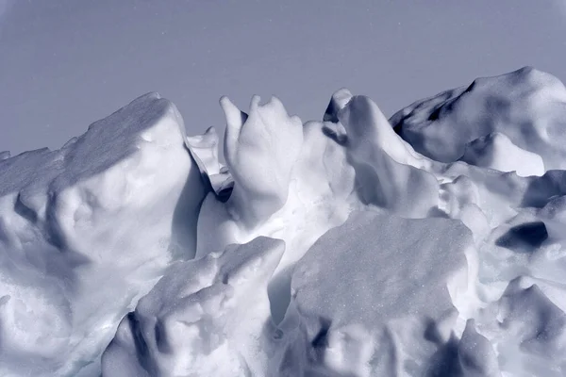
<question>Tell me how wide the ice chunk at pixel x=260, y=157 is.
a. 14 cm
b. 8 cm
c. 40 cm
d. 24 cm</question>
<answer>d. 24 cm</answer>
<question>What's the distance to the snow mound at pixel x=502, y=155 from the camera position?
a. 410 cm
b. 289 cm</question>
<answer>a. 410 cm</answer>
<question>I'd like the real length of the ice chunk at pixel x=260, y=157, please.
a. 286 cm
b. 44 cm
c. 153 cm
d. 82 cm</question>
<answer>b. 44 cm</answer>
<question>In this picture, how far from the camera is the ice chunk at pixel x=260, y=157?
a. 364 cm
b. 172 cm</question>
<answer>a. 364 cm</answer>
